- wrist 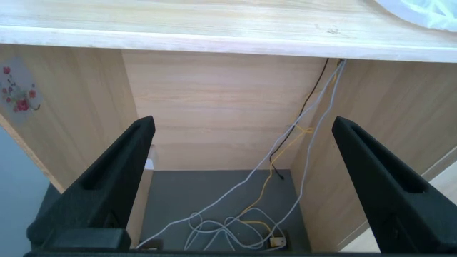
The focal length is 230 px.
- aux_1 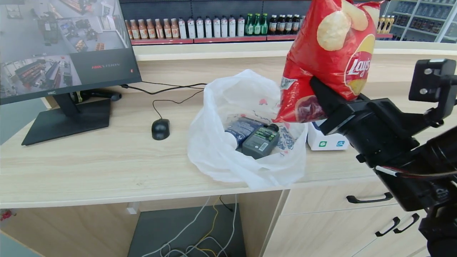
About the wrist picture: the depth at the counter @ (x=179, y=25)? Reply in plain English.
Estimated at 9.4 in.

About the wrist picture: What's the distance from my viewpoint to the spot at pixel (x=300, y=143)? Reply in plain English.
The depth is 42.9 in.

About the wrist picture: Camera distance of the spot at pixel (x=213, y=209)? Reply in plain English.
Somewhere near 42.1 in.

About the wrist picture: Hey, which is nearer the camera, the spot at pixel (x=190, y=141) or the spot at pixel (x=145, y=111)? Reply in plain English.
The spot at pixel (x=145, y=111), by the look of it.

